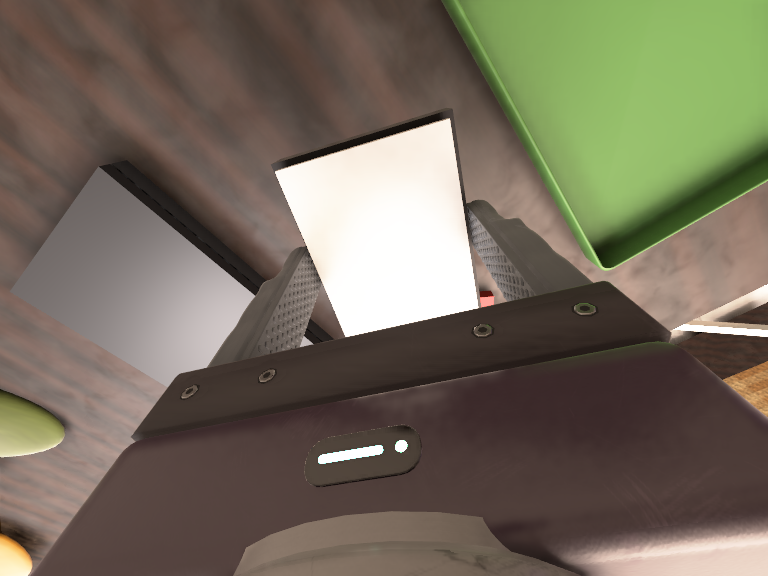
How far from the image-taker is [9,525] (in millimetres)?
609

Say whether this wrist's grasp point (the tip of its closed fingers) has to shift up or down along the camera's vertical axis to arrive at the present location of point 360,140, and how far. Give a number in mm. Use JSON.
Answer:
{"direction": "up", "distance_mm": 44}

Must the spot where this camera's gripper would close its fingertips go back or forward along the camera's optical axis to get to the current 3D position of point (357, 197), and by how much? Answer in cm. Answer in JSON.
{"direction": "back", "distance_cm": 2.7}

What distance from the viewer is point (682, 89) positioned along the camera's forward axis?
0.247 meters

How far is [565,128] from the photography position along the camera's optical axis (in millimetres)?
261

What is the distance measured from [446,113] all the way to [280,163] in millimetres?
82

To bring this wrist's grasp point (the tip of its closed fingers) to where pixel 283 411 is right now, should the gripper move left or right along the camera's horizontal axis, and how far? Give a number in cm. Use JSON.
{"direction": "left", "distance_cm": 2.4}

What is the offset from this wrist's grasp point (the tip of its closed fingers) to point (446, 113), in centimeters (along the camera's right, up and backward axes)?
(2.5, 5.4, 3.9)

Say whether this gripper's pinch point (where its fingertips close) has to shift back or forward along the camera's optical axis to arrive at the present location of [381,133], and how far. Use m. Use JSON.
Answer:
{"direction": "back", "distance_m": 0.035}

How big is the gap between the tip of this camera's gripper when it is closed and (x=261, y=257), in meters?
0.190

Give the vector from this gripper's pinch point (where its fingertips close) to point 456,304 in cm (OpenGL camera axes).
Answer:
(4.0, -3.5, -0.6)

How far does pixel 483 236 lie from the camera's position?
0.466ft

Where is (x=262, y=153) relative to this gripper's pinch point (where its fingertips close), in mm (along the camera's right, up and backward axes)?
(-108, 91, -91)

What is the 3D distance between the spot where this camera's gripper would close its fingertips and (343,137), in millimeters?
137

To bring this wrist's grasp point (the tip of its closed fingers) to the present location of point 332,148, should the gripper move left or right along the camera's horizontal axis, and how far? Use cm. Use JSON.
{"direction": "left", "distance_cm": 2.8}

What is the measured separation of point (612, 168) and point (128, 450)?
0.356m

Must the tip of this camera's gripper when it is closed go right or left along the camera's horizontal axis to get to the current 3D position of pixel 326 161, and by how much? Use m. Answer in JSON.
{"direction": "left", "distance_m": 0.030}

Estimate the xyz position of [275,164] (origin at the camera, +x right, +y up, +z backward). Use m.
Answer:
(-0.053, 0.061, -0.156)

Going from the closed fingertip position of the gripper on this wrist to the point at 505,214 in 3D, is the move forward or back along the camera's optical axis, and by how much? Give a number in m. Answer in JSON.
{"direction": "forward", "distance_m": 0.117}
